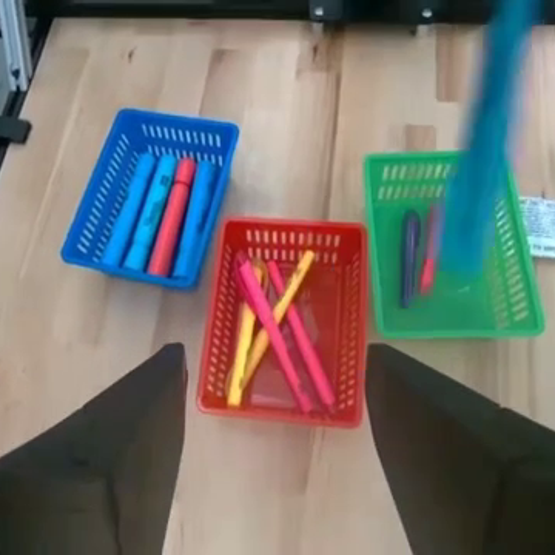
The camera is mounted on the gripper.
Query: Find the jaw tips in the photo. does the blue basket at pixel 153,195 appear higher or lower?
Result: Higher
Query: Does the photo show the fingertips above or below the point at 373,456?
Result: Above
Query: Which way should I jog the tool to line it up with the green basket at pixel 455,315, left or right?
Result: Right
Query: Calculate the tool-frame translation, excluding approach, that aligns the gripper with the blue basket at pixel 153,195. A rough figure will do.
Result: 83mm left; 32mm down
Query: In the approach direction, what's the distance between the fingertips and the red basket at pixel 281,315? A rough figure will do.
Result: 268mm
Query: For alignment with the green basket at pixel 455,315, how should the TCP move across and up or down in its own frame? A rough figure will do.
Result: 171mm right; 113mm down
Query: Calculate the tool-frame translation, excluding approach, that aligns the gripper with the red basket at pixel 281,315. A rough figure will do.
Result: 29mm right; 110mm down
